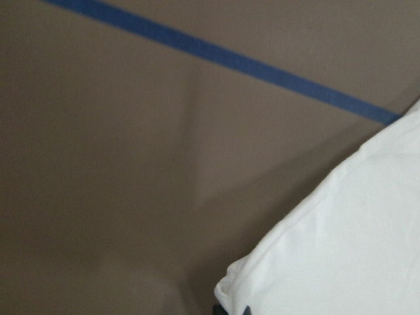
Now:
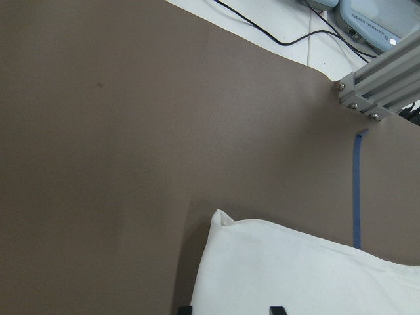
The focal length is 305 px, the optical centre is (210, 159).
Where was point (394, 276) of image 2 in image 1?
out of view
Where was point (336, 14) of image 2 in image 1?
out of view
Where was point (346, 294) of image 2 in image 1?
out of view
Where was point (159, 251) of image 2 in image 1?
out of view
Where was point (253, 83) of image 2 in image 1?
out of view
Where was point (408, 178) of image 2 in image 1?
out of view
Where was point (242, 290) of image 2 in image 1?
out of view
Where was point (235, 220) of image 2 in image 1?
out of view
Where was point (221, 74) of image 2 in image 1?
out of view
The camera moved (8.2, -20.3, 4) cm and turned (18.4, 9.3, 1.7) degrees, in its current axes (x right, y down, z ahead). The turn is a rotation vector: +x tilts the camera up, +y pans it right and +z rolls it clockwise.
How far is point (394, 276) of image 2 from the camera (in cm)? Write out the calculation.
Match in image 1: out of view, so can't triangulate
Depth by eye ~ 31.3 cm
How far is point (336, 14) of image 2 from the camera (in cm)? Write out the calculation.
Match in image 1: out of view, so can't triangulate
Depth by eye ~ 57.9 cm
